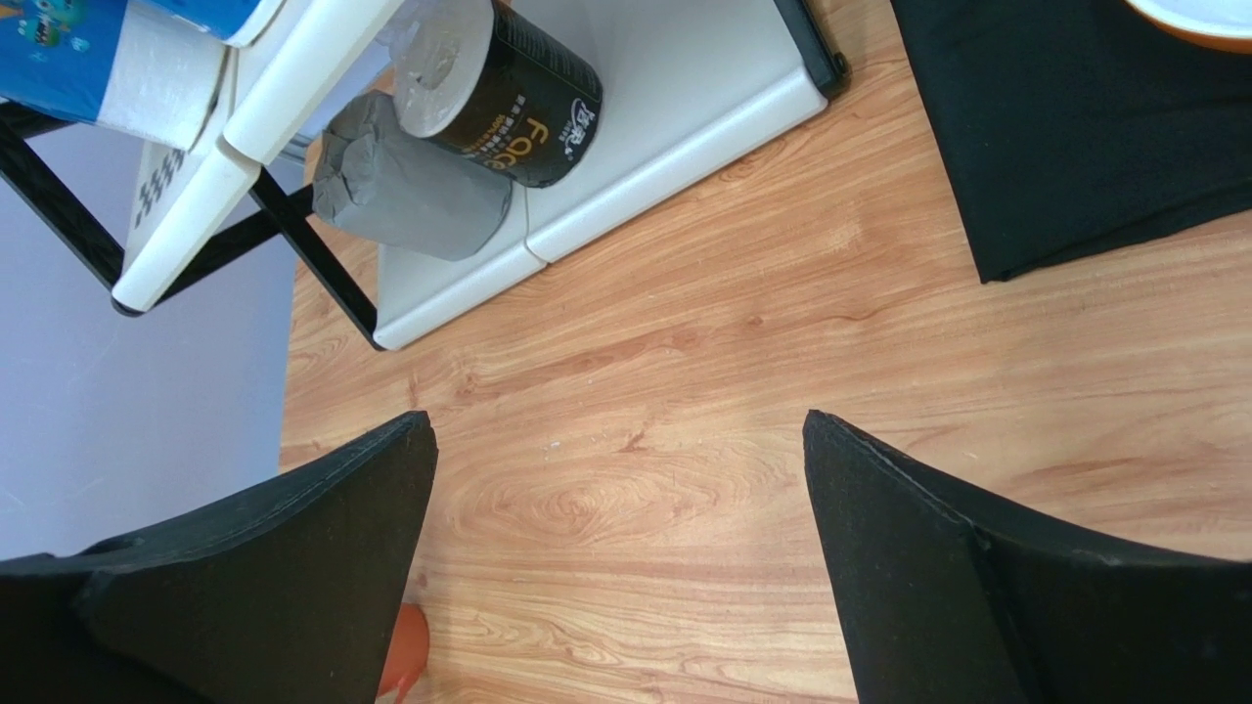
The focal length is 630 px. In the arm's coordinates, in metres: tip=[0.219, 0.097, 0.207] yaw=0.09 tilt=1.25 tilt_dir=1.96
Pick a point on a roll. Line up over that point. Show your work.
Roll: pixel (111, 66)
Spot straight below the gripper: (903, 464)
Gap right in the picture ≈ -0.271 m
Gap up in the picture ≈ 0.198 m
Picture right, in the arm's axes = (cos(yaw), sin(yaw)) = (cos(0.09), sin(0.09)) = (0.996, 0.090)
Picture up, in the arm's axes = (-sin(yaw), cos(yaw)) = (-0.090, 0.996)
Move = gap right * picture right + gap up * picture up = -0.271 * (0.996, 0.090) + 0.198 * (-0.090, 0.996) = (-0.288, 0.173) m
Target = tip + move = (0.219, 0.097) + (-0.288, 0.173) = (-0.069, 0.270) m
Length of the move = sqrt((-0.288)^2 + 0.173^2) = 0.336 m
Lined up before the move (within 0.02 m)? 0.336 >= 0.02, so no
